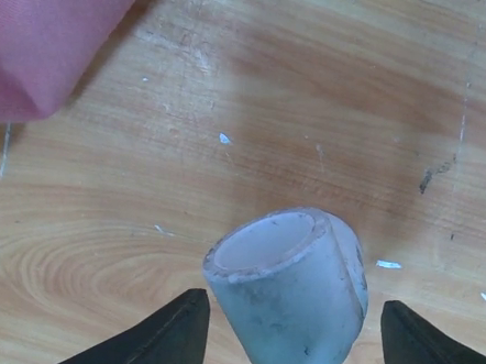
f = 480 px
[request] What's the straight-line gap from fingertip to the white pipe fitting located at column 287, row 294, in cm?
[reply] Approx. 3.7 centimeters.
